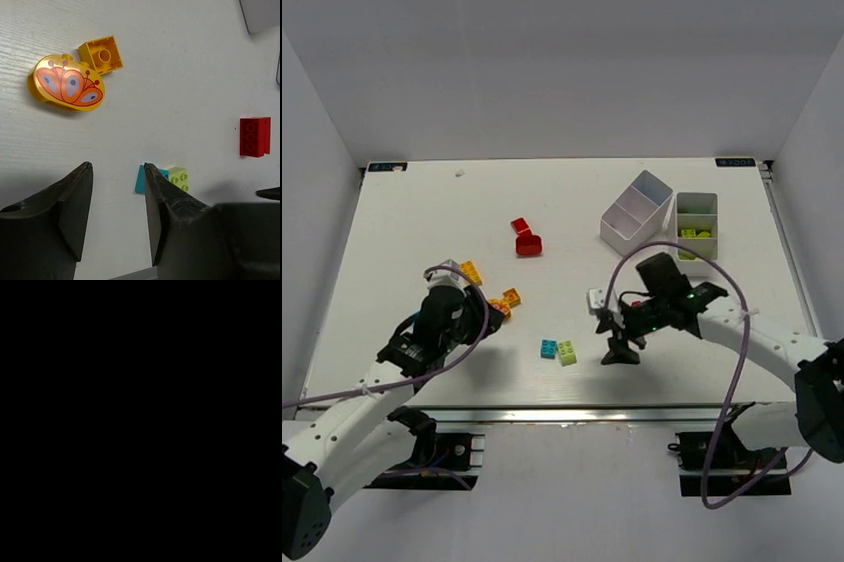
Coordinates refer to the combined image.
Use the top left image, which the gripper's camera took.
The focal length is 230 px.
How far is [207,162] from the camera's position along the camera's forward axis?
354 mm

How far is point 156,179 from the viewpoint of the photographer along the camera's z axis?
11.2cm

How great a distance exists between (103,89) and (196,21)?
7.59 inches

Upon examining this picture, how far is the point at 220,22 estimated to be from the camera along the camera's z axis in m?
0.347

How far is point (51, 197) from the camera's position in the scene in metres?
0.085

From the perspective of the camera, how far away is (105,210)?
0.255 metres

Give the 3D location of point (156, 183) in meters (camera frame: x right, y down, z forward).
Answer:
(0.007, 0.020, 0.105)

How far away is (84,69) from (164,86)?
12.4cm

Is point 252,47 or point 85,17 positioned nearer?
point 85,17

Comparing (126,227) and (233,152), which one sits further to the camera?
(233,152)

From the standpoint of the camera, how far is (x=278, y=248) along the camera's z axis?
0.031m

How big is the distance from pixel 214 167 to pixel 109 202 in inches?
7.38

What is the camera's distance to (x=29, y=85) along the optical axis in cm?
19.5

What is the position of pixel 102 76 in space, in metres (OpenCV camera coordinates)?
(-0.040, -0.068, 0.241)

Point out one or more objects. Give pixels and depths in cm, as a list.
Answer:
- upturned orange brick (100, 54): 22.2 cm
- butterfly (67, 83): 18.8 cm

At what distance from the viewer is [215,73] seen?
349 mm

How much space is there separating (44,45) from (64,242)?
7.24 inches
